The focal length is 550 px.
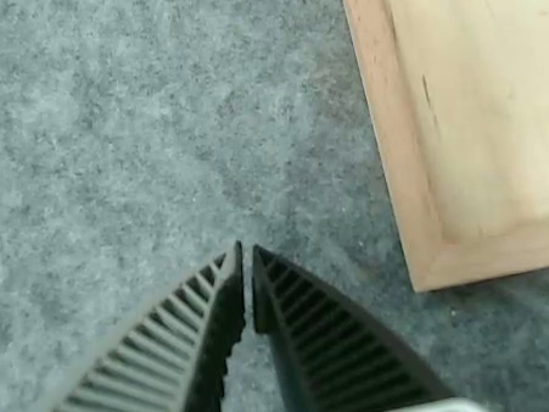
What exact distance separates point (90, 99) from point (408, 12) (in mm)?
90

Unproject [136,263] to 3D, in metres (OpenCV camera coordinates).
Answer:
(-0.035, 0.015, 0.144)

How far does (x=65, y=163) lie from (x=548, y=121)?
127 mm

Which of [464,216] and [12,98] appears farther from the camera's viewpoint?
[12,98]

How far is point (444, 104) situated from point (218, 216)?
0.07m

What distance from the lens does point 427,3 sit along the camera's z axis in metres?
0.14

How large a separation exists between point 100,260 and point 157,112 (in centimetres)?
4.2

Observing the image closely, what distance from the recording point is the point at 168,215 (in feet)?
0.48

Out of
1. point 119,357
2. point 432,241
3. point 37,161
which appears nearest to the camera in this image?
point 119,357

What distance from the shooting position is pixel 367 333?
94 millimetres

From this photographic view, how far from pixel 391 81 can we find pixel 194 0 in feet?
0.20

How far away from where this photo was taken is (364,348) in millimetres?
92

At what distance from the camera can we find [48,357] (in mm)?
143

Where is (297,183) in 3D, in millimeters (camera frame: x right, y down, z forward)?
(6, -6, 142)

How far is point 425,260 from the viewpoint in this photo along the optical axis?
0.430 ft

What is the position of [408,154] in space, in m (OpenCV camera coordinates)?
(0.034, -0.013, 0.136)

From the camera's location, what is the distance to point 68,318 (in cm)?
14.4

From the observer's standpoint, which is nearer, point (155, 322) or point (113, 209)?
point (155, 322)

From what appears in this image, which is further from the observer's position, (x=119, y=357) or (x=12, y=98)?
(x=12, y=98)

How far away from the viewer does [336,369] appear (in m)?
0.09

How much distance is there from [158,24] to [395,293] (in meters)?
0.10

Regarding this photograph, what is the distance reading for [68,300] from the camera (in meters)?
0.14

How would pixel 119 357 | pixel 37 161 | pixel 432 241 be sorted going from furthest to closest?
pixel 37 161 > pixel 432 241 > pixel 119 357
